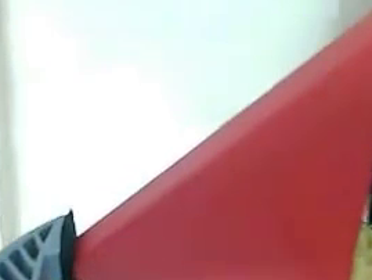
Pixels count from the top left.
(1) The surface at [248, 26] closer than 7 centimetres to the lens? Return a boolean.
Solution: false
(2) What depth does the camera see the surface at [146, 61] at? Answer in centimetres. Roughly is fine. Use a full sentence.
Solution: The surface at [146, 61] has a depth from the camera of 18 centimetres.
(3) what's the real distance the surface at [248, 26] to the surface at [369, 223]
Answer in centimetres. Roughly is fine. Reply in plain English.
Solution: Straight-line distance, the surface at [248, 26] to the surface at [369, 223]: 6 centimetres.
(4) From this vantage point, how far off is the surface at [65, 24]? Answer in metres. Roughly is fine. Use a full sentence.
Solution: The surface at [65, 24] has a depth from the camera of 0.18 metres.
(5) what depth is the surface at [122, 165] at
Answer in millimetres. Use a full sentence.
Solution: From where the picture was taken, the surface at [122, 165] is about 185 millimetres away.
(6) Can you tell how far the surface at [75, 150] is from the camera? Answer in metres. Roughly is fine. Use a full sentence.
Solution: The range from the camera to the surface at [75, 150] is 0.19 metres.
